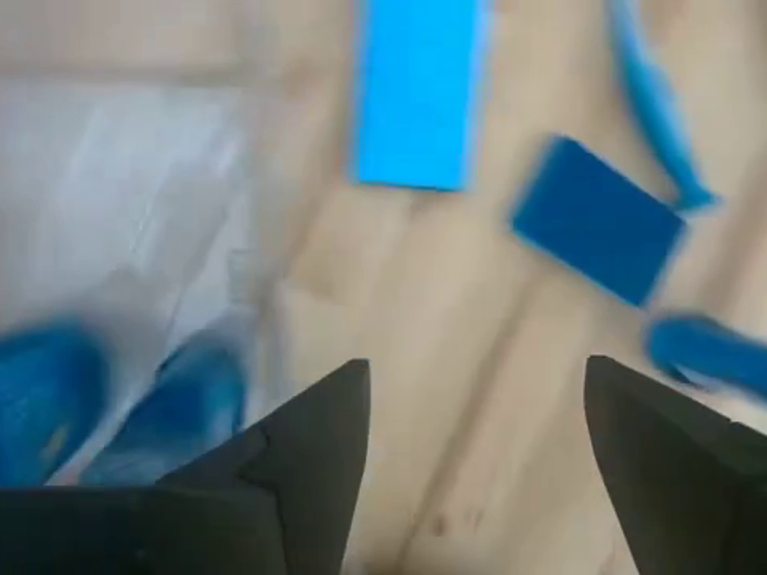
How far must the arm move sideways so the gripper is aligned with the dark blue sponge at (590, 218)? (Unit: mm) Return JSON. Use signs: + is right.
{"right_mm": 85}

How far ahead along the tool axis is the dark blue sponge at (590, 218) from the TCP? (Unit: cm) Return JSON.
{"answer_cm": 21.3}

